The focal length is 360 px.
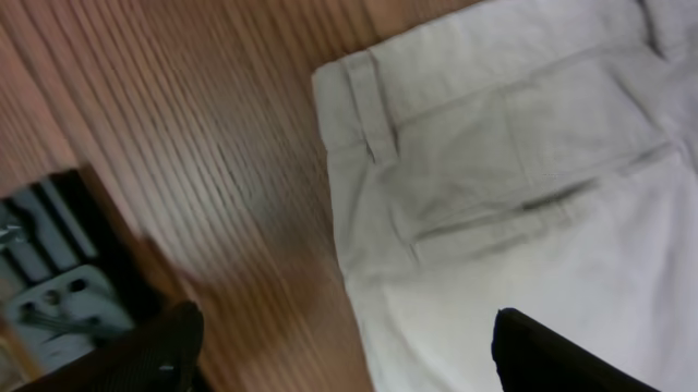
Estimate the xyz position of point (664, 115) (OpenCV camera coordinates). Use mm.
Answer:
(163, -42, 182)

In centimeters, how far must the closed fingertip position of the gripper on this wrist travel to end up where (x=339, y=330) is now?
13.5

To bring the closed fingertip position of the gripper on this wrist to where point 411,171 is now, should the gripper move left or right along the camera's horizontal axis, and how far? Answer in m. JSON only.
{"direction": "right", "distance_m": 0.035}

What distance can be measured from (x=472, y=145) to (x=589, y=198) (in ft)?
0.23

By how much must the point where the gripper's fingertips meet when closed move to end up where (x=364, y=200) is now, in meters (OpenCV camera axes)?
(0.009, -0.032, 0.105)

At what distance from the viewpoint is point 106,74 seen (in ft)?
0.64

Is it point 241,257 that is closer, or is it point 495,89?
point 495,89

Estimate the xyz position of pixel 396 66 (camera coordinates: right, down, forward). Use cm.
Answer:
(2.4, -6.8, 18.4)

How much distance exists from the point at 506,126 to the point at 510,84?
0.02 metres

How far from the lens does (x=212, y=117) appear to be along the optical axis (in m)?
0.20

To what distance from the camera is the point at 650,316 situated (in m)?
0.21

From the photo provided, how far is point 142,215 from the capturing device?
0.694 feet

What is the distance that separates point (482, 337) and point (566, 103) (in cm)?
14.2

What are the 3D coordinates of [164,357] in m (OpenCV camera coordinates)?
(-0.041, 0.035, 0.077)

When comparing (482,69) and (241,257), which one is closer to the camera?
(482,69)

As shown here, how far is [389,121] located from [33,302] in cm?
22.5

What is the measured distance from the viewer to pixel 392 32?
182 mm

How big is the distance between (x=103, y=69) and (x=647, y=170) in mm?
301

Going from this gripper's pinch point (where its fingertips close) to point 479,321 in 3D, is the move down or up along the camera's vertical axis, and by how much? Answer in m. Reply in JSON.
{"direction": "down", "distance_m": 0.042}

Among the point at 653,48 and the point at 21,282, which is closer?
the point at 653,48

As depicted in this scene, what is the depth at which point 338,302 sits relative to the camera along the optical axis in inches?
8.52

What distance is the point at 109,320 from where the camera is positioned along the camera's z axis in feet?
0.66

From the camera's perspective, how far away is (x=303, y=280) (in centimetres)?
21.5

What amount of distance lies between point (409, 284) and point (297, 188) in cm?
8.7

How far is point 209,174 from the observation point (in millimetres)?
204
